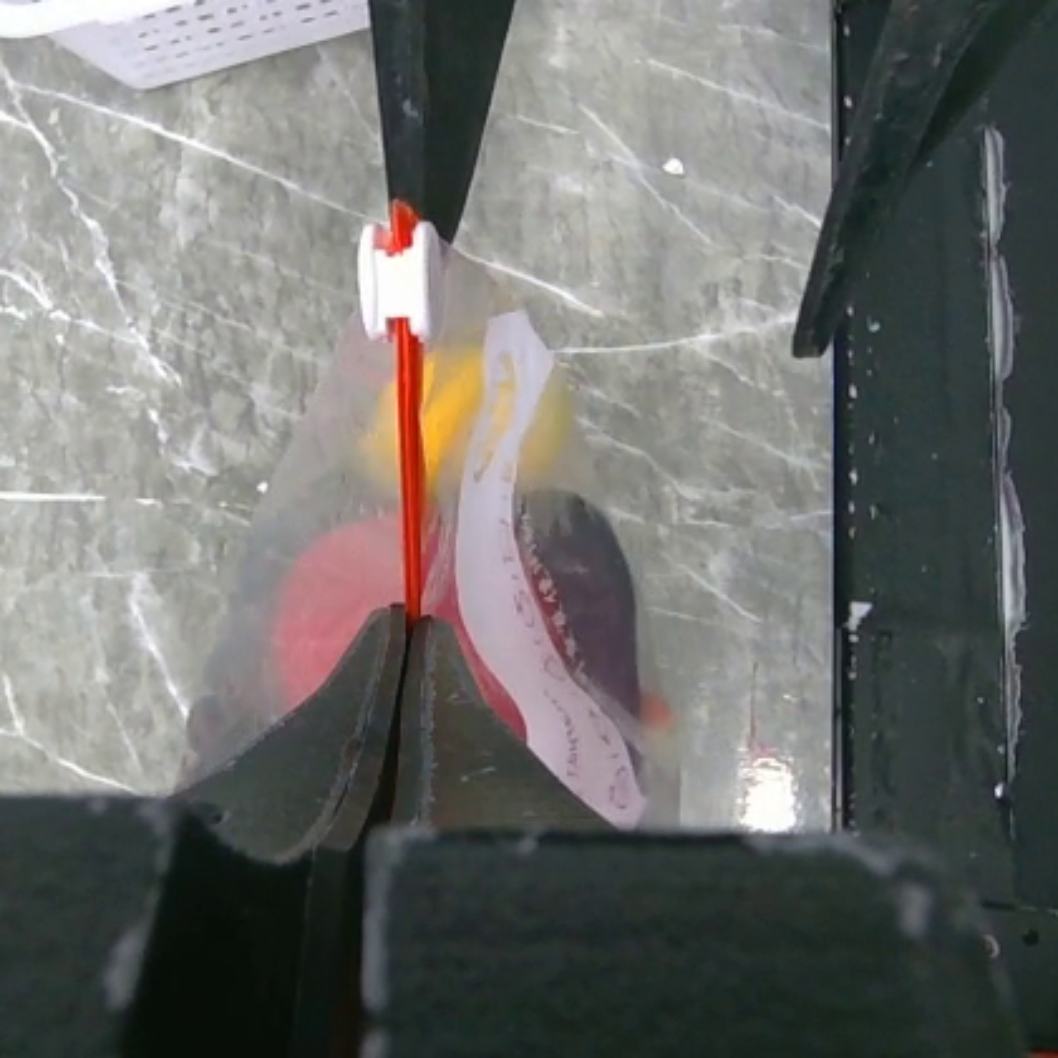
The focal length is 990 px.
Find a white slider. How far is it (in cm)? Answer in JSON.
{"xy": [389, 280], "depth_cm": 13.1}
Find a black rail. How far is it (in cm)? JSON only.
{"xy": [925, 668], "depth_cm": 41.0}
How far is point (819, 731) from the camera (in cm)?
41.3
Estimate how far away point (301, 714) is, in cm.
10.2
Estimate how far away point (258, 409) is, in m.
0.46
